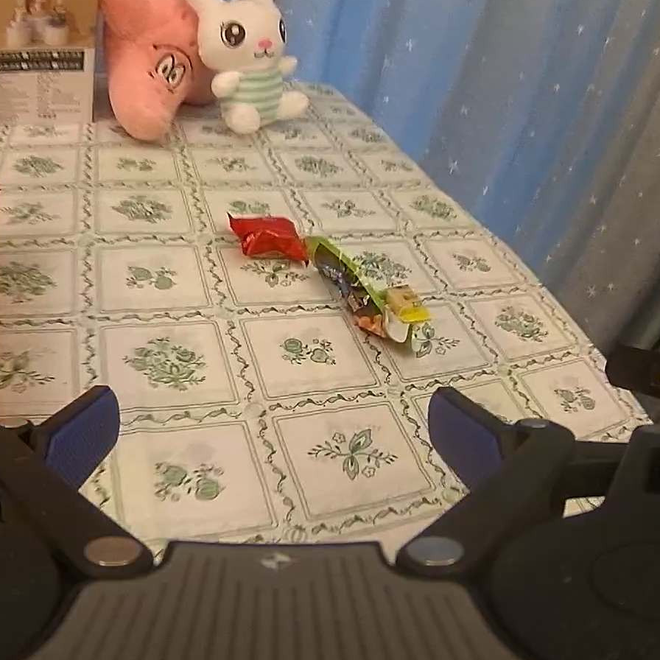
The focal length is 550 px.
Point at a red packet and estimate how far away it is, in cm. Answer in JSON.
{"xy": [266, 236], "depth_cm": 44.3}
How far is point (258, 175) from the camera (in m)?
0.56
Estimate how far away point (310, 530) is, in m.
0.27
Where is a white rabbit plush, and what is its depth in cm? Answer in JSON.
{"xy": [247, 57], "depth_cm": 59.0}
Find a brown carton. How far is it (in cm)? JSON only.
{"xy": [40, 42], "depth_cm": 52.9}
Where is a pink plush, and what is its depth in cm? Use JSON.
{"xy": [148, 59], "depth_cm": 58.5}
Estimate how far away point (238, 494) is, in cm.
28.4
